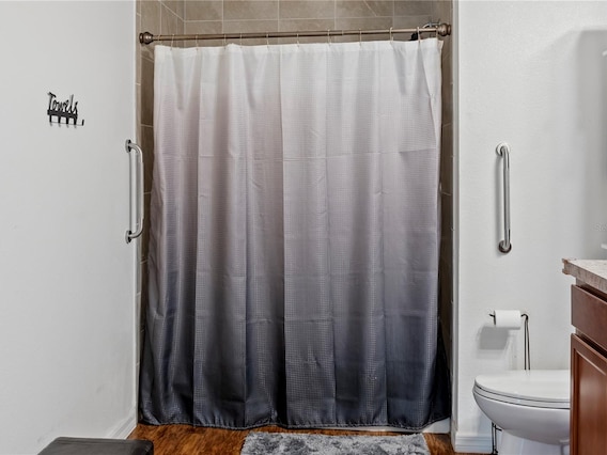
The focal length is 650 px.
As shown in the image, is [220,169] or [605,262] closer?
[605,262]

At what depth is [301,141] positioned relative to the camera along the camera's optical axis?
2.87 metres

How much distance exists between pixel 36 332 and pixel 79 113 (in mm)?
794

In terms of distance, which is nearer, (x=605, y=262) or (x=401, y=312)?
(x=605, y=262)

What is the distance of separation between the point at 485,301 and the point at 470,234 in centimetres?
29

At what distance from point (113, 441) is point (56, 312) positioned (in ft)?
1.57

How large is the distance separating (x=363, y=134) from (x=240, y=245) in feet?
2.39

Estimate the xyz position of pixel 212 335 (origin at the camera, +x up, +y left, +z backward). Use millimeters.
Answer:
(-495, 417, -2975)

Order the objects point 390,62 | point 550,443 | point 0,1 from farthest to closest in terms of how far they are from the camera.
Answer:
point 390,62, point 550,443, point 0,1

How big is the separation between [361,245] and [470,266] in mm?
473

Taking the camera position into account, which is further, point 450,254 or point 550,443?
point 450,254

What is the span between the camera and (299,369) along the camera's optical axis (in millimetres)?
2938

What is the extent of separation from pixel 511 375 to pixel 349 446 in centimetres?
74

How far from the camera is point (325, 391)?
295 centimetres

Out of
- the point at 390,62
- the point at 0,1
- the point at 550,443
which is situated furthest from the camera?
the point at 390,62

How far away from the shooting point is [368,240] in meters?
2.86

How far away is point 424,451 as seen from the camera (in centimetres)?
273

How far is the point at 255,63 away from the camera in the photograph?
288 cm

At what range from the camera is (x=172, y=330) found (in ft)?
9.82

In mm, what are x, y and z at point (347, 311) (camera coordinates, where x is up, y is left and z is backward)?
(-376, -198, -2932)

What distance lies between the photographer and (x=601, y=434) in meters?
1.63

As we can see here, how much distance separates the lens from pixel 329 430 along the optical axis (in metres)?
2.95

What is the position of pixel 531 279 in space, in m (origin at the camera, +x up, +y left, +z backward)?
(-0.21, -0.94, -2.73)
